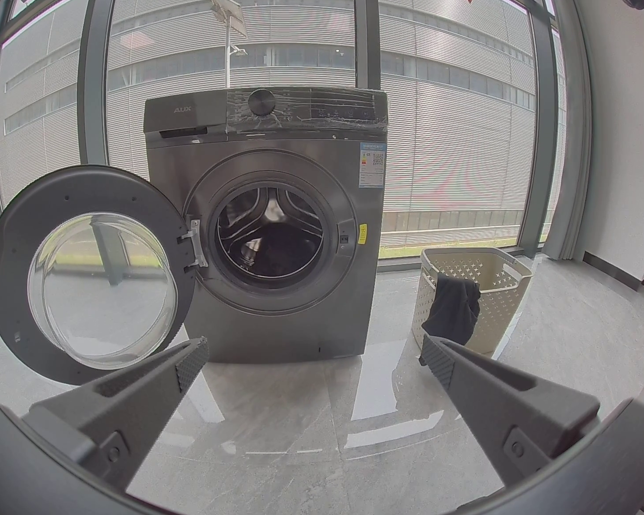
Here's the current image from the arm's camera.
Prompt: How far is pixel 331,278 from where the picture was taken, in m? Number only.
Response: 0.642

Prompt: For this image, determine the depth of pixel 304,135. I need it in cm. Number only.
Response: 45.9

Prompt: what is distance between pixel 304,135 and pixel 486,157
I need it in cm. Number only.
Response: 140.2

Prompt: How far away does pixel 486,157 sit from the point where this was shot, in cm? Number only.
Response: 121.9

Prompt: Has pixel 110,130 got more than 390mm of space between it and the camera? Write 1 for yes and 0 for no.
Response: 1

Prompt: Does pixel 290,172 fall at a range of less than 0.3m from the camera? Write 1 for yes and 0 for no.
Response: 0

